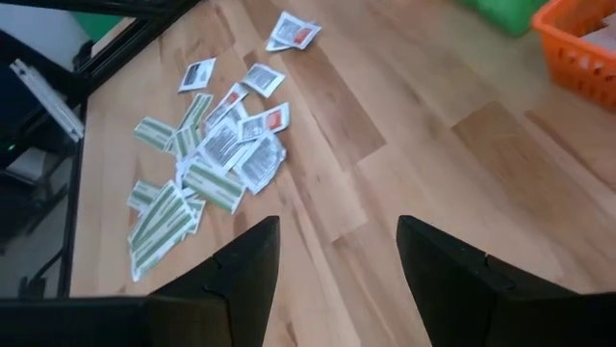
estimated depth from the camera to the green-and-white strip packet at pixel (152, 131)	43.0 cm
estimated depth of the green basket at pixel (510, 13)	21.9 cm
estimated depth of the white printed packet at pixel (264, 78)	35.8 cm
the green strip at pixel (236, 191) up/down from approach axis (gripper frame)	down 7.1 cm
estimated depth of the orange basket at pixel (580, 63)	17.5 cm
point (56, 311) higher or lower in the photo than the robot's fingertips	lower
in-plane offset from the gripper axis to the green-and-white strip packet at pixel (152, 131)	left 23.4 cm and down 4.2 cm
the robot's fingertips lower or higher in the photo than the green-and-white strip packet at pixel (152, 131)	lower
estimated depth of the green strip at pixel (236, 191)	31.1 cm
